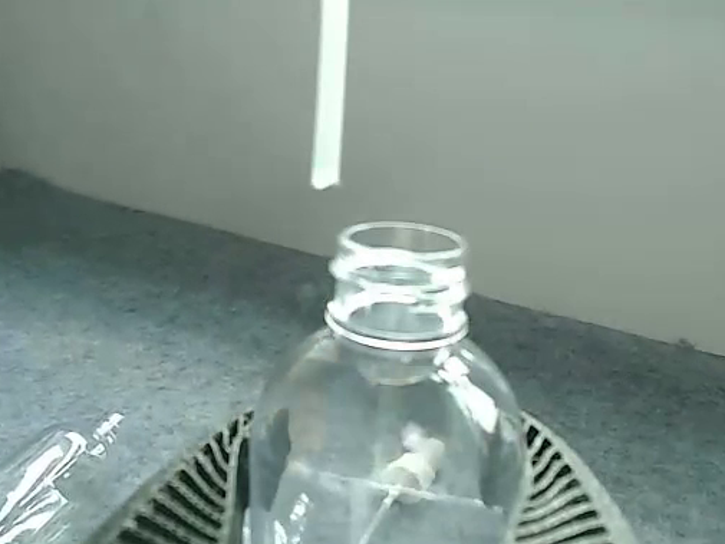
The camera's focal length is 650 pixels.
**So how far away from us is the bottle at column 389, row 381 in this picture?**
That's 9.8 centimeters.

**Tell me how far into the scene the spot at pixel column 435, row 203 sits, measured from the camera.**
Roughly 49.6 centimeters.

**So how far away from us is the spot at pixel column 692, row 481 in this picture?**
The depth is 31.9 centimeters.

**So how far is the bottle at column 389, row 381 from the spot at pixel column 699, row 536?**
Just about 26.1 centimeters.

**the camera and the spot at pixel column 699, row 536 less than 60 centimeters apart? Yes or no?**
Yes.

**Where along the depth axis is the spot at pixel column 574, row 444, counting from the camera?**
Estimated at 34.2 centimeters.

